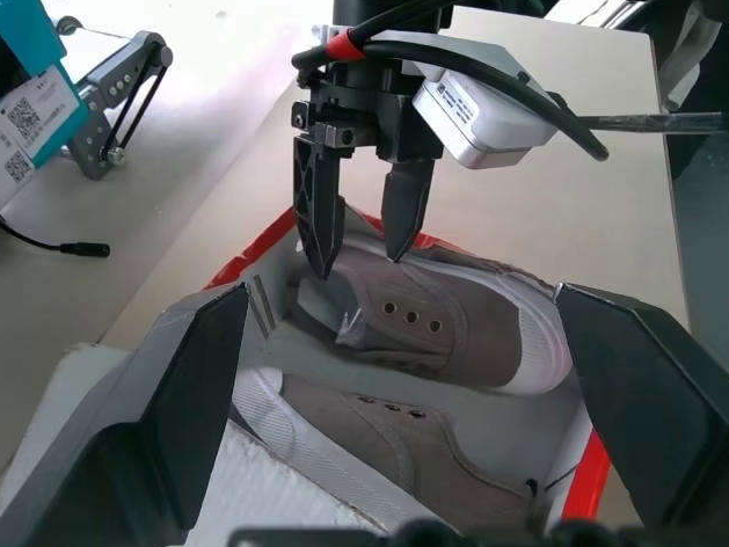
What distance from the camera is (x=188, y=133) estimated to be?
42.3cm

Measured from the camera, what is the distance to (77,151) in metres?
0.360

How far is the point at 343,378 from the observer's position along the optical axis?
275mm

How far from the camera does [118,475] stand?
0.199 feet

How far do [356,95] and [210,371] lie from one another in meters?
0.153

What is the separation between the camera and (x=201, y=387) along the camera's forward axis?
76mm

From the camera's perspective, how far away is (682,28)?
26.53 inches

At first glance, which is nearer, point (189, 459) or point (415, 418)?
point (189, 459)

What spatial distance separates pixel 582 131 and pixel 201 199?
1.008 ft

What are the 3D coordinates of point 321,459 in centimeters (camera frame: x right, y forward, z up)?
(-1.8, 19.2, -7.8)

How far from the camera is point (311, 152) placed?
22.0 centimetres

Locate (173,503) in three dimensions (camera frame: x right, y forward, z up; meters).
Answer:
(-0.029, 0.068, -0.035)

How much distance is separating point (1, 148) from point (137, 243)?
101 mm

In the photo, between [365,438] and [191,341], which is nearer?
[191,341]

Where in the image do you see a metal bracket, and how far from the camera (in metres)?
[113, 101], 0.371 metres

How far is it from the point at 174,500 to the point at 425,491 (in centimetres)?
15.0

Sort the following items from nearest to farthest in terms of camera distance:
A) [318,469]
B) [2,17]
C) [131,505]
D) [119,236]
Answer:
[131,505]
[318,469]
[2,17]
[119,236]

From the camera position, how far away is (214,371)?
82mm
